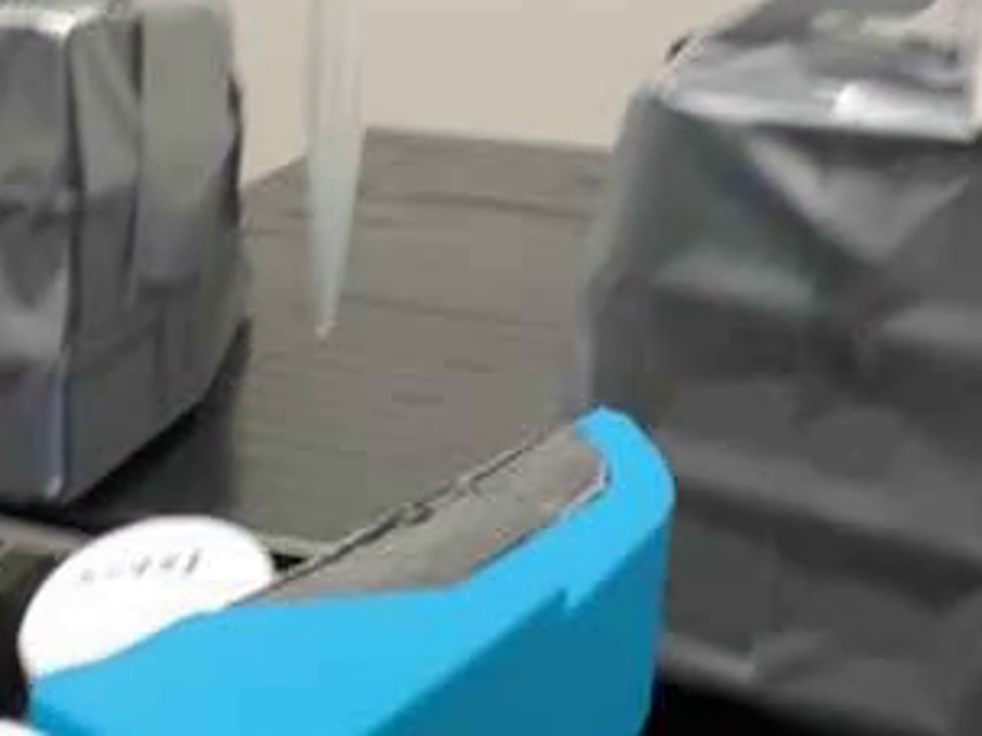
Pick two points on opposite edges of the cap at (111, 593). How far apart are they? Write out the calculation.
Physical size ≈ 3.8 cm
Endpoints: (22, 631), (249, 535)
Apparent size = √((249 − 22)² + (631 − 535)²) = 246 px
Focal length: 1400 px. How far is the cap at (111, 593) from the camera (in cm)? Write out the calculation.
Distance = focal length × physical size ÷ apparent size = 1400 × 3.8 ÷ 246 = 21.6 cm
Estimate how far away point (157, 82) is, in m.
0.34
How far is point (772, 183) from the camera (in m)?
0.24
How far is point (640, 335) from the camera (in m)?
0.25
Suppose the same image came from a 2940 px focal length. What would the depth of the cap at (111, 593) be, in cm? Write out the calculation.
Distance = focal length × physical size ÷ apparent size = 2940 × 3.8 ÷ 246 = 45.4 cm
